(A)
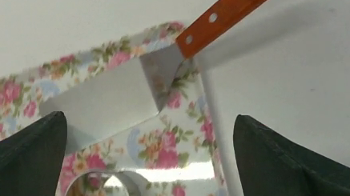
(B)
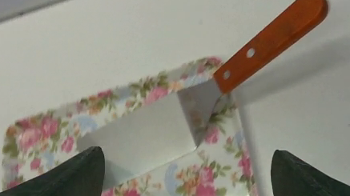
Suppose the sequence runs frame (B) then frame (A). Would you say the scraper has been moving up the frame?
Yes
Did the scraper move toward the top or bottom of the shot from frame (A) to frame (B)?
Bottom
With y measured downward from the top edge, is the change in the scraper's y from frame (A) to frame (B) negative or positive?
Positive
